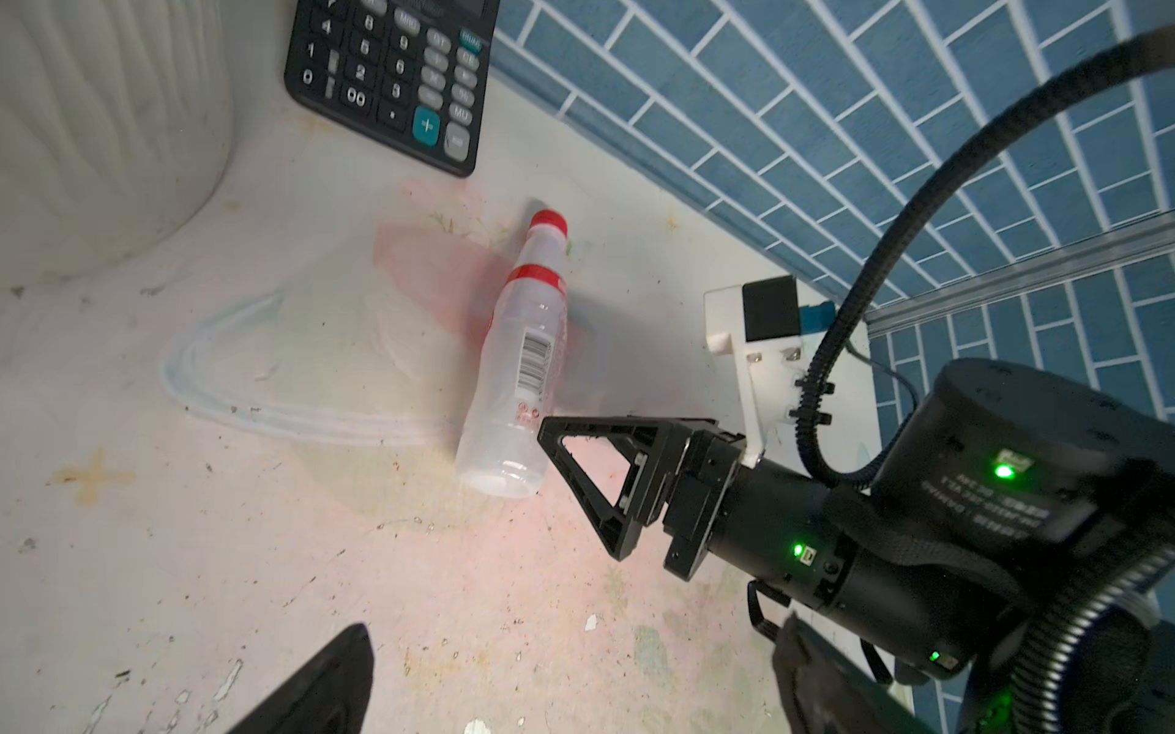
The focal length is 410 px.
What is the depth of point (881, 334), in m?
0.726
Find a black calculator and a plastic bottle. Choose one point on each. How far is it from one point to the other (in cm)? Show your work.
Black calculator: pixel (385, 65), depth ≈ 27.5 cm
Plastic bottle: pixel (499, 452), depth ≈ 23.0 cm
Offset in the image plane ≈ 25.2 cm
Depth offset = 27.5 − 23.0 = 4.5 cm
Total distance = √(offset in the image plane² + depth offset²) = √(25.2² + 4.5²) = 25.6 cm
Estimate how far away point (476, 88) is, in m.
0.312
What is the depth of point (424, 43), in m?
0.292
